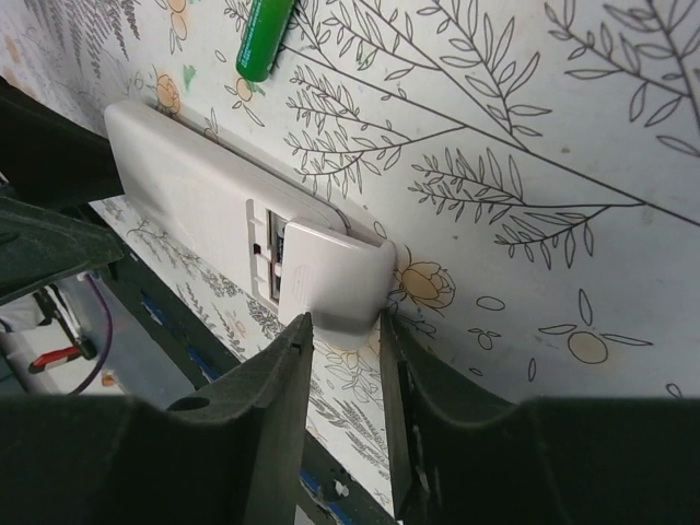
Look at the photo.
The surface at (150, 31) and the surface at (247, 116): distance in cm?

Around 6.3 centimeters

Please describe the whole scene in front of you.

A white plastic device with an open gap in its casing rests on a white surface decorated with line-drawn leafy branches and yellow-orange flowers. Dark gripper fingers reach in from the bottom and left, and a green cylinder that looks like a battery lies near the top. Beyond the surface's dark edge at the left, a purple cable and a red and black object can be seen.

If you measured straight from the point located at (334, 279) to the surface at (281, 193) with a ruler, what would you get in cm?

Around 3.5 centimeters

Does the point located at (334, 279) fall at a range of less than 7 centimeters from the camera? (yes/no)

No

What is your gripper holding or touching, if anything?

Your gripper's fingertips are at the end of the white plastic device, apparently touching its cover.

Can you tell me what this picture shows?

A white plastic device with a partly open compartment lies on a white surface printed with leaves and flowers, with dark gripper fingers close to it and a green cylinder nearby.

